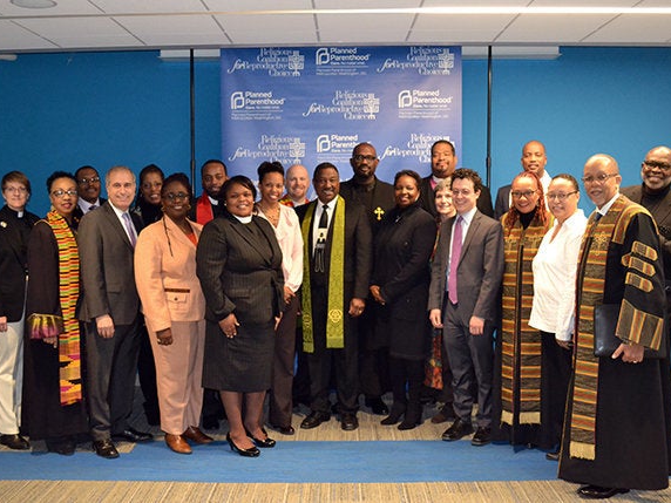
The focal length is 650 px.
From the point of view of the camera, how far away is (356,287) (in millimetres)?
4180

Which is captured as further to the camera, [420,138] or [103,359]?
[420,138]

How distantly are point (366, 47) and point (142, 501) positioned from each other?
13.1ft

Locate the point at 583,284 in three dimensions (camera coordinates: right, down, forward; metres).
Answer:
(1.24, 0.16, 3.26)

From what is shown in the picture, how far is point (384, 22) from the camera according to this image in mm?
4820

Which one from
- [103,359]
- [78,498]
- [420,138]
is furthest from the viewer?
[420,138]

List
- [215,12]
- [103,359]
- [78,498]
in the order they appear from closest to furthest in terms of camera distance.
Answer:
[78,498], [103,359], [215,12]

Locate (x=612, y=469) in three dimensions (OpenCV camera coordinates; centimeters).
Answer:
(137, 108, 322)

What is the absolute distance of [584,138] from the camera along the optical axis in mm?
5746

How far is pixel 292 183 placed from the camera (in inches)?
176

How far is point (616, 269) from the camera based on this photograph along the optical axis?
316 centimetres

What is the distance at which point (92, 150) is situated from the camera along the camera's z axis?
5777mm

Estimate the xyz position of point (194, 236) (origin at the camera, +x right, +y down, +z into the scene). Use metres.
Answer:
(-0.84, -0.09, 3.89)

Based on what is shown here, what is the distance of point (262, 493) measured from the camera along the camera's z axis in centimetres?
331

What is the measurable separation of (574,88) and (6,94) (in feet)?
16.4

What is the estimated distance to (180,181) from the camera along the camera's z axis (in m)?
3.80

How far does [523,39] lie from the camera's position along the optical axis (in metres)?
5.37

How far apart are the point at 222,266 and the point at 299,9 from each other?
2.00m

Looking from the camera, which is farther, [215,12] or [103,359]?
[215,12]

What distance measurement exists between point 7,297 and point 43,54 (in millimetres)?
2679

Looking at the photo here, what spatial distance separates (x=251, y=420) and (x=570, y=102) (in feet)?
12.8

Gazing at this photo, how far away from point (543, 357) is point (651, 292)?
0.91 metres

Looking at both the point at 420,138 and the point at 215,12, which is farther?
the point at 420,138
